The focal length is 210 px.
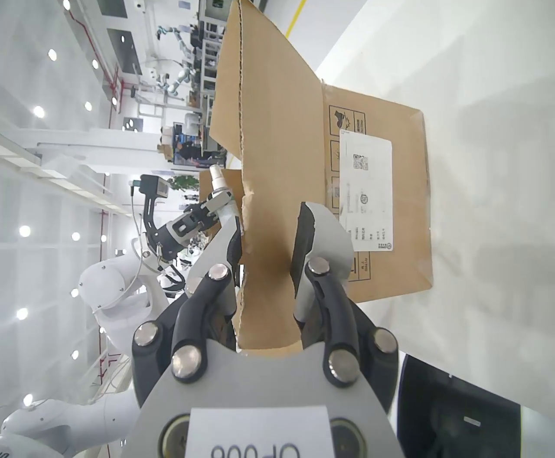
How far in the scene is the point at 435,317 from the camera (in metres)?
0.251

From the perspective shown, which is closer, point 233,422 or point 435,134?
point 233,422

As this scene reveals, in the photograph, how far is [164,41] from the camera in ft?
15.488

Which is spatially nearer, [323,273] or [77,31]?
[323,273]

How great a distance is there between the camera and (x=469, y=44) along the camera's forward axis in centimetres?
19.8

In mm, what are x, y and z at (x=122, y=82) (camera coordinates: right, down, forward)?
(-4154, -4002, 5604)

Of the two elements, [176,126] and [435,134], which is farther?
[176,126]

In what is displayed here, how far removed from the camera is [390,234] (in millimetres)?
233

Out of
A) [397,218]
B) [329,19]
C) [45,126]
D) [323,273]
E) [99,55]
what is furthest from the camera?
[99,55]

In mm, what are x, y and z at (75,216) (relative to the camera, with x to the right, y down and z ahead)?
(-4862, -154, 5023)

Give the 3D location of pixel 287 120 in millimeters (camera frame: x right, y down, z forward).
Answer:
(13, -75, 151)

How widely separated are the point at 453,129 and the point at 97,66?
25.410ft

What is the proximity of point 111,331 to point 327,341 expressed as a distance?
435mm

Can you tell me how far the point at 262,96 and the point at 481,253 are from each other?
0.887ft

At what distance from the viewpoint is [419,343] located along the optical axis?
269mm

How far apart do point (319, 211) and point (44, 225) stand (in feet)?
20.229

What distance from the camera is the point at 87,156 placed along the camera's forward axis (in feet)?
14.943

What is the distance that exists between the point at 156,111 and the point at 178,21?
2.093 meters

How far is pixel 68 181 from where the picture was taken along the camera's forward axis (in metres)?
3.982

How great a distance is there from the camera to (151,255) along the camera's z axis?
1.126ft

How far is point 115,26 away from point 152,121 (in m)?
2.288

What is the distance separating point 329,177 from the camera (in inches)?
8.10

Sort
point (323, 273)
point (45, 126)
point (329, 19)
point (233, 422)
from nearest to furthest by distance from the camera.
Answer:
point (233, 422) → point (323, 273) → point (329, 19) → point (45, 126)
